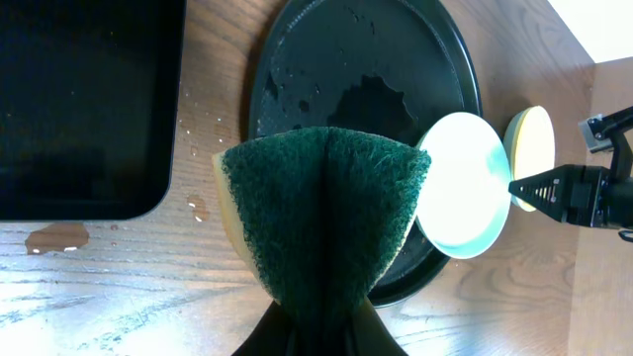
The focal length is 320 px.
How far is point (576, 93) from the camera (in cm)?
77.8
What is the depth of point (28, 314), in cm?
18.9
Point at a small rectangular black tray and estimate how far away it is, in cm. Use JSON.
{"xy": [91, 50], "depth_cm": 19.9}
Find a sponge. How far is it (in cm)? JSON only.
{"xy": [319, 184], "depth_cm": 8.2}
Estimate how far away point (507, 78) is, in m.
0.555
